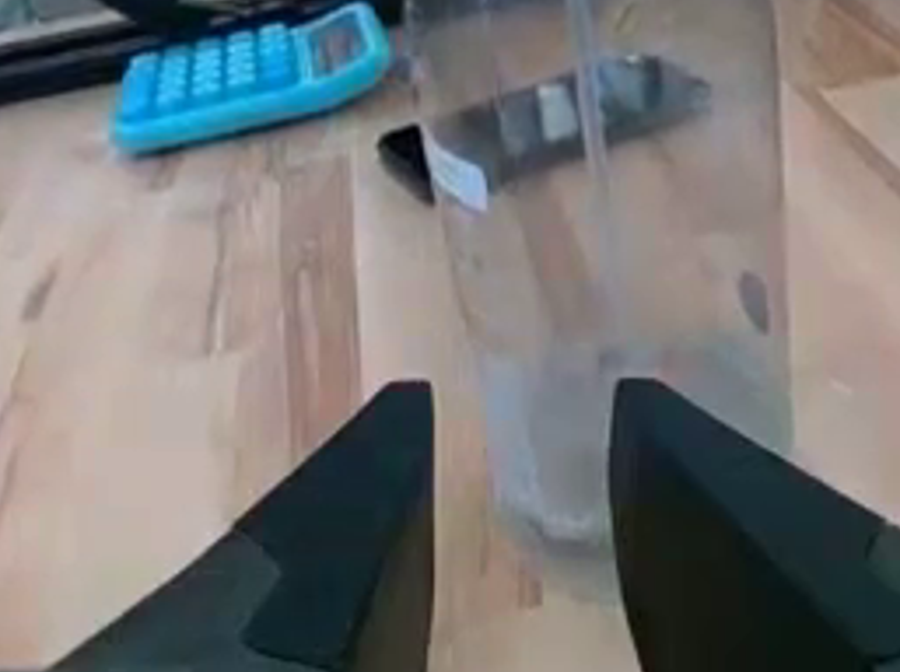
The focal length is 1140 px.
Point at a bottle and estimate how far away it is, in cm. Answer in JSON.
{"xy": [590, 8], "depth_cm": 21.8}
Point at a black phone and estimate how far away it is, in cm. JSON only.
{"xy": [520, 134], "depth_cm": 23.3}
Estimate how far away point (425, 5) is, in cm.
23.2
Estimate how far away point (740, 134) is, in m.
0.23
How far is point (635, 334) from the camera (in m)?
0.25
